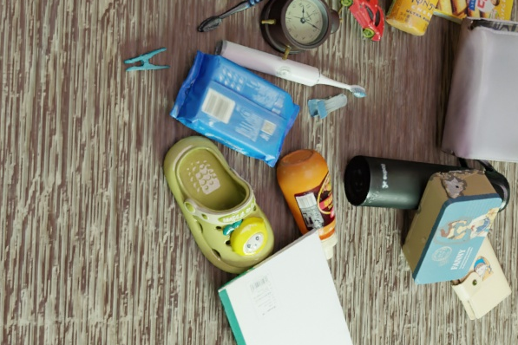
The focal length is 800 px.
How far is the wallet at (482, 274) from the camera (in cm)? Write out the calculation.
Edges: (481, 245), (509, 294)
True span across the line of sight ≈ 8.4 cm
Apparent span = √((509 − 481)² + (294 − 245)²) = 56 px
Distance from the camera = focal length × true span ÷ apparent span = 800 × 8.4 ÷ 56 = 120.0 cm
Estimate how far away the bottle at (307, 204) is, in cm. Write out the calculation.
Edges: (287, 154), (332, 256)
True span across the line of sight ≈ 14.6 cm
Apparent span = √((332 − 287)² + (256 − 154)²) = 111 px
Distance from the camera = focal length × true span ÷ apparent span = 800 × 14.6 ÷ 111 = 105.2 cm
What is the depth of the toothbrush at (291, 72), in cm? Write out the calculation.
Edges: (217, 48), (365, 93)
True span across the line of sight ≈ 20.3 cm
Apparent span = √((365 − 217)² + (93 − 48)²) = 155 px
Distance from the camera = focal length × true span ÷ apparent span = 800 × 20.3 ÷ 155 = 104.8 cm
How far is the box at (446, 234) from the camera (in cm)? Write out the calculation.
Edges: (477, 169), (419, 284)
True span across the line of sight ≈ 17.3 cm
Apparent span = √((477 − 419)² + (284 − 169)²) = 129 px
Distance from the camera = focal length × true span ÷ apparent span = 800 × 17.3 ÷ 129 = 107.3 cm
